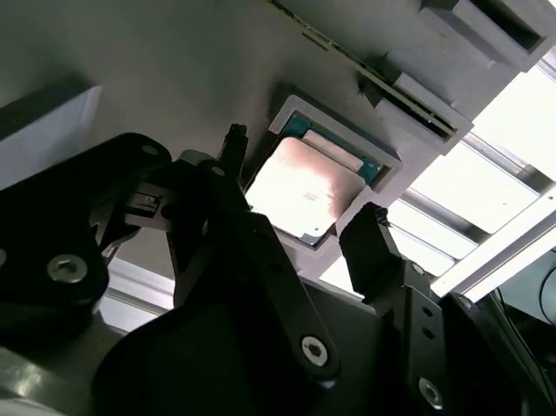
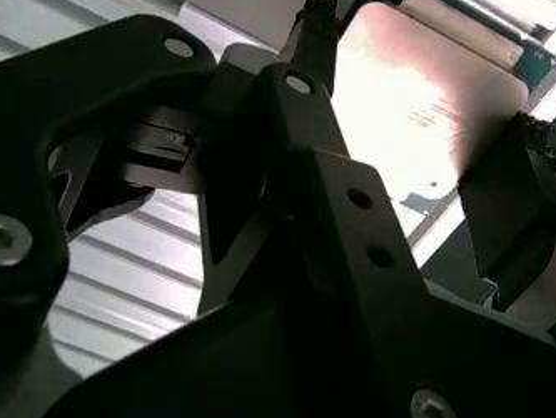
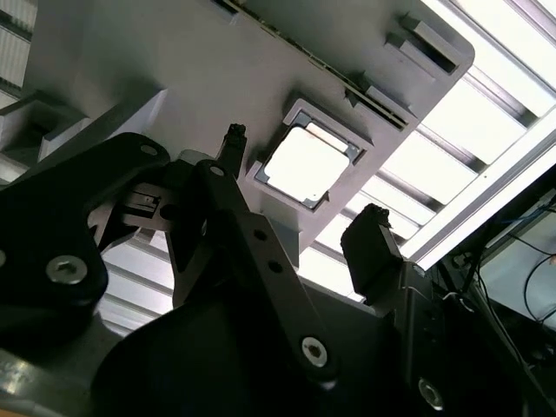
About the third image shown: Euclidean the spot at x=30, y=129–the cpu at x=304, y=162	16.9 cm
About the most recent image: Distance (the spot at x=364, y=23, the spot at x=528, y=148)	14.2 cm
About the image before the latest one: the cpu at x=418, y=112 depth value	14.1 cm
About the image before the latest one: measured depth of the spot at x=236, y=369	7.0 cm
